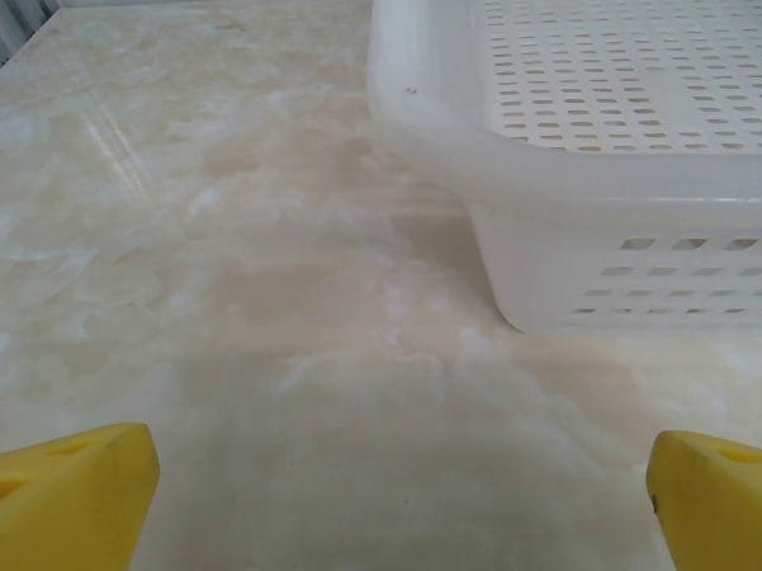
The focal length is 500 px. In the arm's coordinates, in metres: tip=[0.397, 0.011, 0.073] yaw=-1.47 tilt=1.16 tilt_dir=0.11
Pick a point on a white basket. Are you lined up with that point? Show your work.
White basket: pixel (613, 111)
Where the gripper would land if lowered straight down: (406, 532)
Error right in the image ≈ 0.103 m
Error up in the image ≈ 0.186 m
Image right, in the arm's axes = (cos(yaw), sin(yaw)) = (cos(-1.47), sin(-1.47)) = (0.101, -0.995)
Image up, in the arm's axes = (-sin(yaw), cos(yaw)) = (0.995, 0.101)
Move = error right * image right + error up * image up = 0.103 * (0.101, -0.995) + 0.186 * (0.995, 0.101) = (0.195, -0.084) m
Target = tip + move = (0.397, 0.011) + (0.195, -0.084) = (0.592, -0.073) m
Length of the move = sqrt(0.195^2 + (-0.084)^2) = 0.212 m
Lined up (within 0.02 m)? 0.212 >= 0.02, so no
